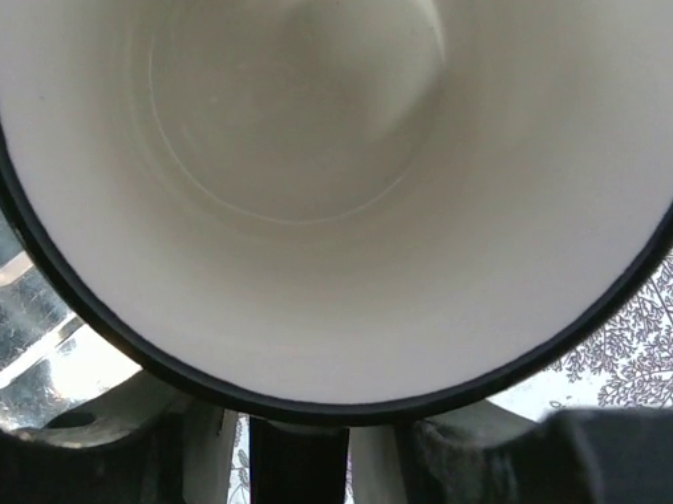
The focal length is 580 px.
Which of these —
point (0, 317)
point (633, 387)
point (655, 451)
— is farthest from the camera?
point (633, 387)

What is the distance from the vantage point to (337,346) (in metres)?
0.07

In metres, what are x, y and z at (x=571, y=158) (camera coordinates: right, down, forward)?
(0.031, -0.012, 0.077)

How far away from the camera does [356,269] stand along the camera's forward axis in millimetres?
91

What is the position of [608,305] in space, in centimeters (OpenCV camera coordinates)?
(3.1, 0.6, 6.9)

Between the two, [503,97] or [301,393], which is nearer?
[301,393]

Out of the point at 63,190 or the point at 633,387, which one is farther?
the point at 633,387

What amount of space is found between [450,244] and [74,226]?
0.168ft

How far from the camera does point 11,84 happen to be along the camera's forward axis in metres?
0.06

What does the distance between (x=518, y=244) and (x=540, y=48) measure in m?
0.03

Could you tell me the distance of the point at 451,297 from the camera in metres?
0.08

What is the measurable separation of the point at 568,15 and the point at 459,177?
28mm

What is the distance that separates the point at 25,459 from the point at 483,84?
0.09 meters

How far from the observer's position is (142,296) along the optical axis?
0.222ft

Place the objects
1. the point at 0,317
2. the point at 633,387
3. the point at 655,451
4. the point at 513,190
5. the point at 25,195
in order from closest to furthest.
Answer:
the point at 655,451
the point at 25,195
the point at 513,190
the point at 0,317
the point at 633,387

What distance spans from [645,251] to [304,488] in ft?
0.22

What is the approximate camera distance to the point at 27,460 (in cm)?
3.7

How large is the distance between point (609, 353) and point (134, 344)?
0.567 feet

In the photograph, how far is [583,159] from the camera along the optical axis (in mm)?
76

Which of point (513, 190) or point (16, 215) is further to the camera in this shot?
point (513, 190)

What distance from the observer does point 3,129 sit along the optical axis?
58 millimetres

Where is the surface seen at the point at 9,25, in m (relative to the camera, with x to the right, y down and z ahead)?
(-0.035, -0.024, 0.058)

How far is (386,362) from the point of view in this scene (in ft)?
0.24
